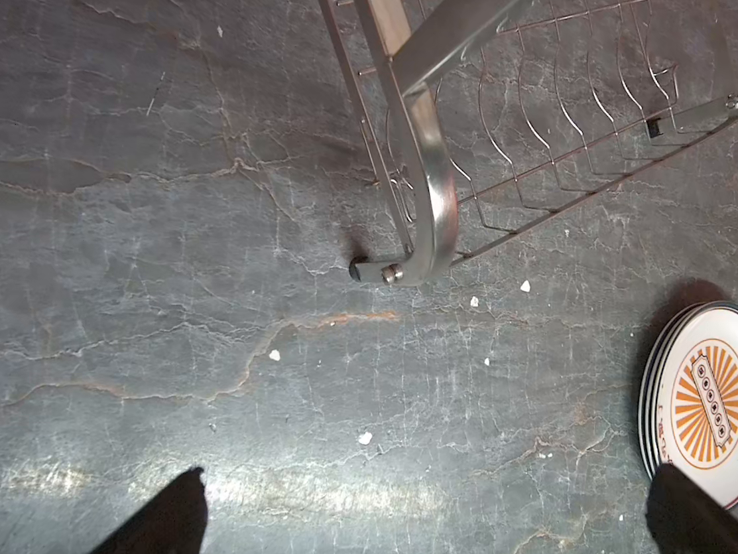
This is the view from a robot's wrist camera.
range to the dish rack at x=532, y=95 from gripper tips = 324 millimetres
